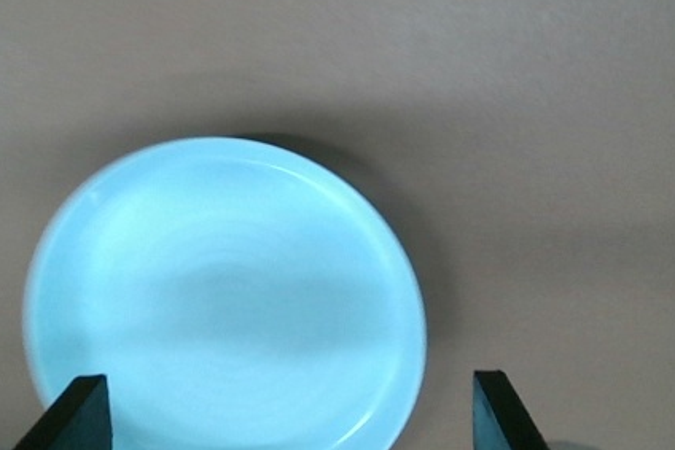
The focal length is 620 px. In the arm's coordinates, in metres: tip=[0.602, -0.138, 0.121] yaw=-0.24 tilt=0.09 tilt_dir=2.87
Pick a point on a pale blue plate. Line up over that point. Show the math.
Pale blue plate: pixel (220, 275)
Where the gripper would land: (330, 253)
Error right in the picture ~ -0.055 m
Error up in the picture ~ -0.012 m
Picture right, in the arm's axes = (cos(yaw), sin(yaw)) = (cos(-0.24), sin(-0.24)) = (0.971, -0.238)
Picture up, in the arm's axes = (-sin(yaw), cos(yaw)) = (0.238, 0.971)
Move = error right * picture right + error up * picture up = -0.055 * (0.971, -0.238) + (-0.012) * (0.238, 0.971) = (-0.056, 0.001) m
New position = tip + move = (0.602, -0.138) + (-0.056, 0.001) = (0.546, -0.137) m
Distance to move = sqrt((-0.056)**2 + 0.001**2) = 0.056 m
Lined up before moving (within 0.02 m)? 0.056 >= 0.02, so no
